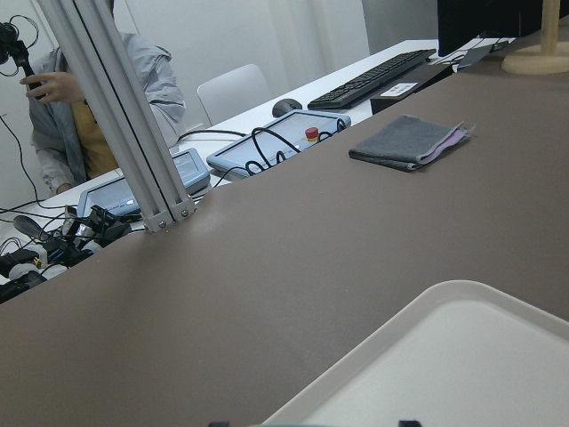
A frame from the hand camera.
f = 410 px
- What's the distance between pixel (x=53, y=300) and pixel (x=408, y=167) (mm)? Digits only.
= 454
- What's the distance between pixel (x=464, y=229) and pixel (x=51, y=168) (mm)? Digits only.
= 1201
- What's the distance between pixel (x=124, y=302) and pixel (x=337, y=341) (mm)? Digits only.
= 240
